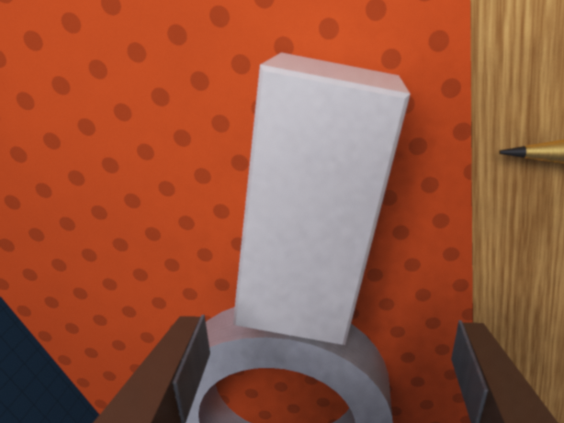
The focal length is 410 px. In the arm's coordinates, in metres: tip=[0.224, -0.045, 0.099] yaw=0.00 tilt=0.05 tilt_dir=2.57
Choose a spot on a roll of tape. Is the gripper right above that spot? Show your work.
Roll of tape: at (310, 357)
Where the gripper would land: (333, 298)
Error right in the picture ≈ -0.010 m
Error up in the picture ≈ -0.044 m
Picture right, in the arm's axes = (cos(yaw), sin(yaw)) = (cos(0.00), sin(0.00)) = (1.000, 0.000)
Picture up, in the arm's axes = (-sin(yaw), cos(yaw)) = (0.000, 1.000)
Move = error right × picture right + error up × picture up = -0.010 × (1.000, 0.000) + (-0.044) × (0.000, 1.000) = (-0.010, -0.044) m
Goal = tip + move = (0.224, -0.045) + (-0.010, -0.044) = (0.214, -0.089) m
Distance to move = √((-0.010)² + (-0.044)²) = 0.045 m
Lined up (within 0.02 m)? 0.045 ≥ 0.02, so no
